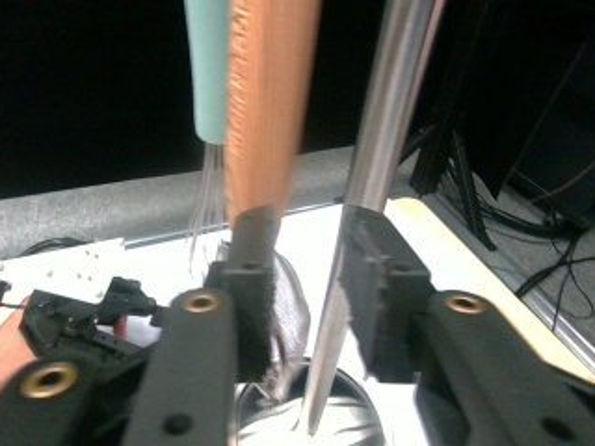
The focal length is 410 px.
Question: Depth-wise, point (449, 84) or point (508, 311): which comes first?
Answer: point (508, 311)

Question: Which is closer: point (454, 123), point (328, 246)?
Answer: point (328, 246)

Question: the depth at point (584, 58)? Round it.
Answer: 1.3 metres

